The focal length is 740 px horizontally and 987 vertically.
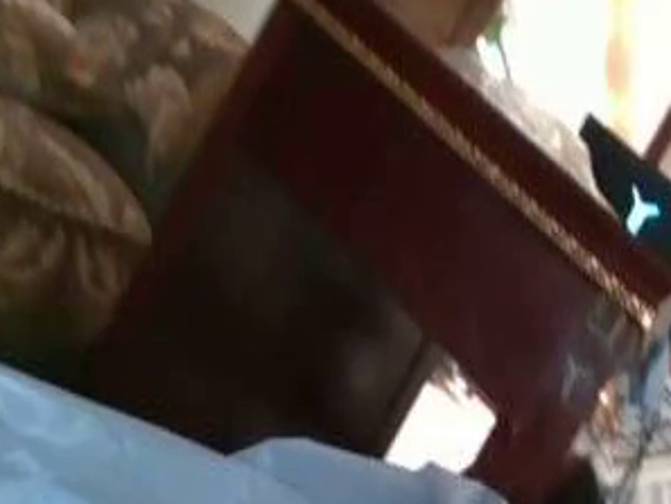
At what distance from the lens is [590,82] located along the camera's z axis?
2.850 meters

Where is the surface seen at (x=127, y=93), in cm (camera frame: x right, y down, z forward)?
(-35.7, -20.4, 138.1)

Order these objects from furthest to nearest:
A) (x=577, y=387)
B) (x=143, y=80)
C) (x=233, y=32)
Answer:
(x=233, y=32), (x=143, y=80), (x=577, y=387)

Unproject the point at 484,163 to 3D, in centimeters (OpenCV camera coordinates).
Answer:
(14.6, -6.3, 71.0)

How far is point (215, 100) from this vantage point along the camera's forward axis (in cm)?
142.5

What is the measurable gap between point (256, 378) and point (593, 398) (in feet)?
1.141

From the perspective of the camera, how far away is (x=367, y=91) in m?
0.762

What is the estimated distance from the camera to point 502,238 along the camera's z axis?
69.2 centimetres

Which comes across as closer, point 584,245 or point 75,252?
point 584,245

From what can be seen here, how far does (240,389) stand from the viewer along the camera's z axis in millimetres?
787

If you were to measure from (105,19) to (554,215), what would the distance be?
3.646 feet

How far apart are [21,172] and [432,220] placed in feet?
2.008

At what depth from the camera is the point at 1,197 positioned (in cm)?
101.8

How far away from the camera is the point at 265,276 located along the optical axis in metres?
0.791

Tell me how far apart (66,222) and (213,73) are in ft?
1.424

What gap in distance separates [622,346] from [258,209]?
0.383m

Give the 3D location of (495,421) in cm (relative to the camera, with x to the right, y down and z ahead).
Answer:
(15.1, 11.9, 66.8)

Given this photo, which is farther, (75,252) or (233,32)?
(233,32)

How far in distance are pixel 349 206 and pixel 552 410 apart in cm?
25.2

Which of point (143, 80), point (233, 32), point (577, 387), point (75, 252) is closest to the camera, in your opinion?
point (577, 387)

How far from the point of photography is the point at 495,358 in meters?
0.678

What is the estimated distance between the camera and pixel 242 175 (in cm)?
79.7

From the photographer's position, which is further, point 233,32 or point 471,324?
point 233,32
